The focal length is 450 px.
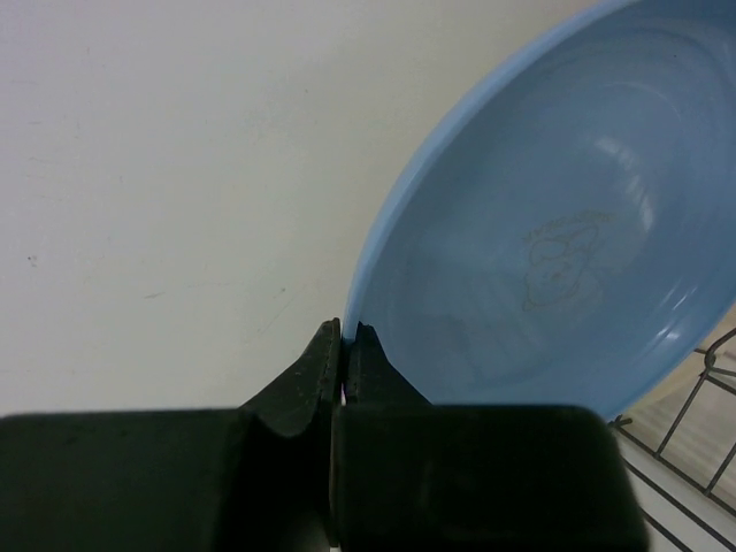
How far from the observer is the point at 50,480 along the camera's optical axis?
32mm

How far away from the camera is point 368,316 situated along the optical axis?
0.144 m

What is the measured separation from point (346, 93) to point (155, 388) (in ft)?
0.762

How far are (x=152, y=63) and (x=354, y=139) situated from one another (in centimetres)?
12.3

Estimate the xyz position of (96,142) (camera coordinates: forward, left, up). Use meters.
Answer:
(0.234, 0.145, 0.071)

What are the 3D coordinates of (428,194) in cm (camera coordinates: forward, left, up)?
(13.2, -1.6, 2.4)

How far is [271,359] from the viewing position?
13.30 inches

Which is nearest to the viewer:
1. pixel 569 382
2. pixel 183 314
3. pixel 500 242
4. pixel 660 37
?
pixel 660 37

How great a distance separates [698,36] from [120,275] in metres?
0.288

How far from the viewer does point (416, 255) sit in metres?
0.147

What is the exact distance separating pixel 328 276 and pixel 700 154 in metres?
0.231

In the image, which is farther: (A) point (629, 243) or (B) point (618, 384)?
(B) point (618, 384)

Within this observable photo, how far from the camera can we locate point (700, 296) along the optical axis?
201mm

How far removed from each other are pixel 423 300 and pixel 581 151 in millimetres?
72

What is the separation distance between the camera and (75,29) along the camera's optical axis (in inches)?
8.39

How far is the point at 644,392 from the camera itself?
0.213m

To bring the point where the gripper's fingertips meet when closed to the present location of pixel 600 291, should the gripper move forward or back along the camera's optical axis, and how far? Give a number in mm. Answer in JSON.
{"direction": "forward", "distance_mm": 42}

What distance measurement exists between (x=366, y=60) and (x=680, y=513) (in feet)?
1.112

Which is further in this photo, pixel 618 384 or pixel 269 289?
pixel 269 289

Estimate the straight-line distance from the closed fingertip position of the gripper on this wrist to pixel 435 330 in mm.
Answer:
36

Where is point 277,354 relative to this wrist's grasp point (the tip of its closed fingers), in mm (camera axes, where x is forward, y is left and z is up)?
(189, 64, -40)

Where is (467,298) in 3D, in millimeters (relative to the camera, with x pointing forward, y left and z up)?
(167, -35, -8)

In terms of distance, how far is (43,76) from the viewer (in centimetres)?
21.5

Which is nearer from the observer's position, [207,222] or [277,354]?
[207,222]

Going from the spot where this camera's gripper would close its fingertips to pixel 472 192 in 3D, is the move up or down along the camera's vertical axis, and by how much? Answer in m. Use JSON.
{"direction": "up", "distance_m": 0.045}

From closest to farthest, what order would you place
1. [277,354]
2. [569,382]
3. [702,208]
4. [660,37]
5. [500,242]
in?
[660,37], [500,242], [702,208], [569,382], [277,354]

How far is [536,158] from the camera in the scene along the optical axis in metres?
0.142
